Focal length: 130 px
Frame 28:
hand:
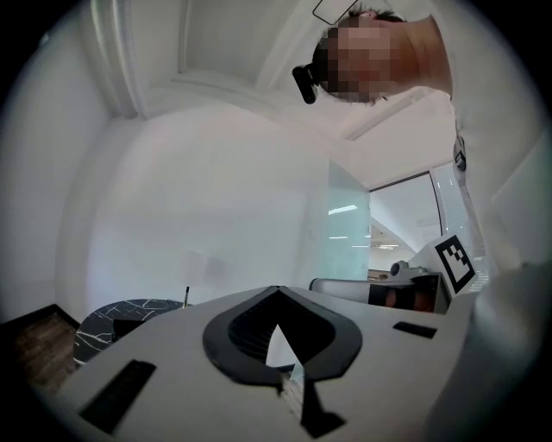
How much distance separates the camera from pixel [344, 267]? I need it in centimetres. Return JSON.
{"result_cm": 129}
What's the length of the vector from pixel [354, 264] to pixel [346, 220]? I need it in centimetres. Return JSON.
{"result_cm": 54}
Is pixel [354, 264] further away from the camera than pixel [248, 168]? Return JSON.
{"result": true}
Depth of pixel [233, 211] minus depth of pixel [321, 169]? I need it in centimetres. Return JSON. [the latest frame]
{"result_cm": -42}
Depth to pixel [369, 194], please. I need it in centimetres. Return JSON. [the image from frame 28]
{"result_cm": 166}
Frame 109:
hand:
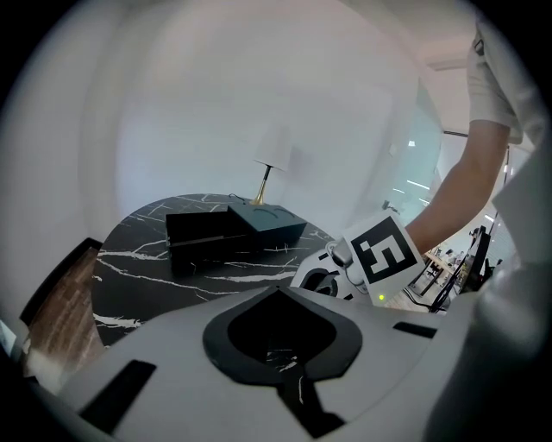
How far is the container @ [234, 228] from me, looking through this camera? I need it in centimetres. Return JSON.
{"result_cm": 37}
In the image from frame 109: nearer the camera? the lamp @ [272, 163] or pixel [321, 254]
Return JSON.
{"result": "pixel [321, 254]"}
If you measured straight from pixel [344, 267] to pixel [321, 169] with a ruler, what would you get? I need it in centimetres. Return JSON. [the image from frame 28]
{"result_cm": 113}
